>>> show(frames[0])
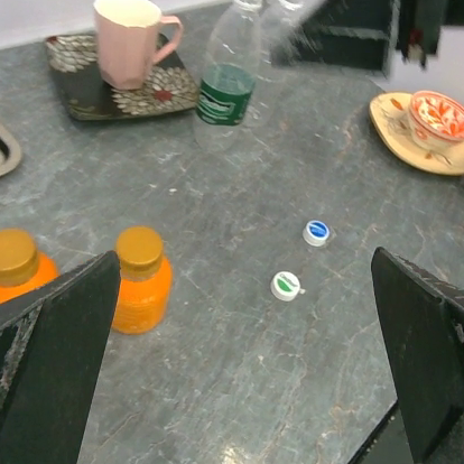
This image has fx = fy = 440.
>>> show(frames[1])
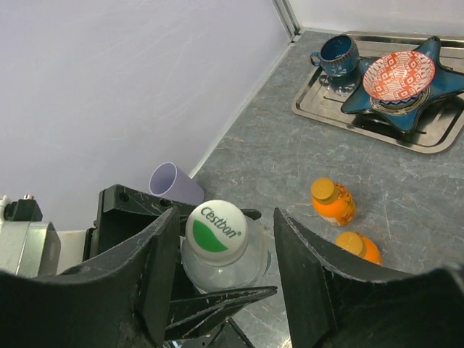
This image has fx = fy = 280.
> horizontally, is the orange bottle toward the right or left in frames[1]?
right
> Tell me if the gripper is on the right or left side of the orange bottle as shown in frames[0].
right
